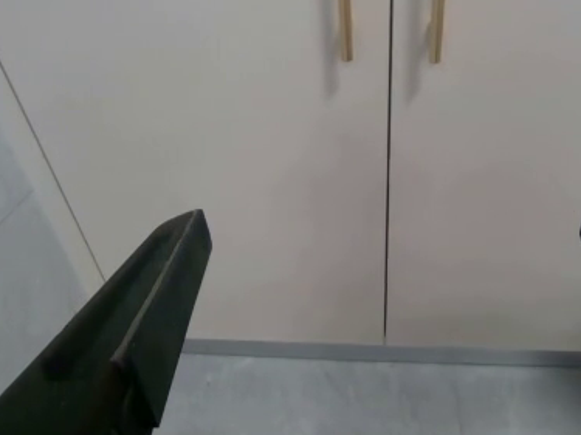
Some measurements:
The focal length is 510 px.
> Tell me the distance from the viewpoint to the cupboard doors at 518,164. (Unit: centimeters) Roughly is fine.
The depth is 52 centimeters.
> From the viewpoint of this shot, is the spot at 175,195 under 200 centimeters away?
yes
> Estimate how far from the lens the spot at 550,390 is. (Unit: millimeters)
Close to 746 millimeters.
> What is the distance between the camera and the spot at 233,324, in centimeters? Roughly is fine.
75 centimeters or so.
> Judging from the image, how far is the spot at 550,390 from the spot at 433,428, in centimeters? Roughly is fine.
About 21 centimeters.
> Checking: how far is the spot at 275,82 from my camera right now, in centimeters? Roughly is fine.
It's about 52 centimeters away.
